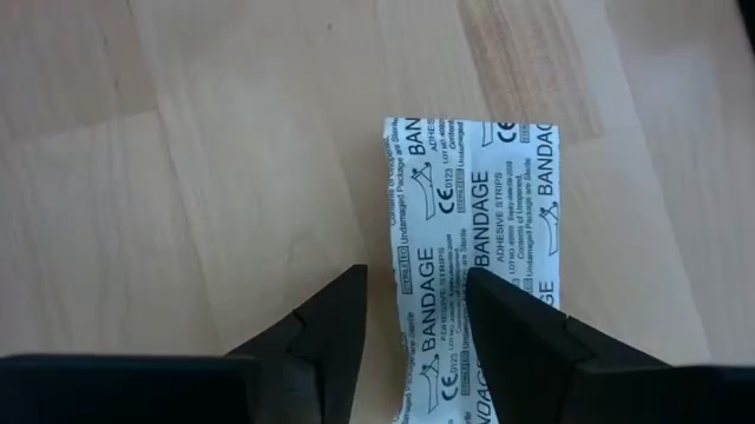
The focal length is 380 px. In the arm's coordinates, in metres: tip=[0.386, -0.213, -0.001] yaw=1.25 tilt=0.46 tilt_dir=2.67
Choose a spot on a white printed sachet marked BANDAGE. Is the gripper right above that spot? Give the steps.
White printed sachet marked BANDAGE: at (472, 200)
Spot straight below the gripper: (416, 282)
Gap right in the picture ≈ 0.015 m
Gap up in the picture ≈ 0.023 m
Picture right, in the arm's axes = (cos(yaw), sin(yaw)) = (cos(1.25), sin(1.25)) = (0.315, 0.949)
Picture up, in the arm's axes = (-sin(yaw), cos(yaw)) = (-0.949, 0.315)
Move = gap right × picture right + gap up × picture up = 0.015 × (0.315, 0.949) + 0.023 × (-0.949, 0.315) = (-0.017, 0.021) m
Goal = tip + move = (0.386, -0.213) + (-0.017, 0.021) = (0.369, -0.192) m
Distance to move = √((-0.017)² + 0.021²) = 0.027 m
Lined up (within 0.02 m)? 0.027 ≥ 0.02, so no
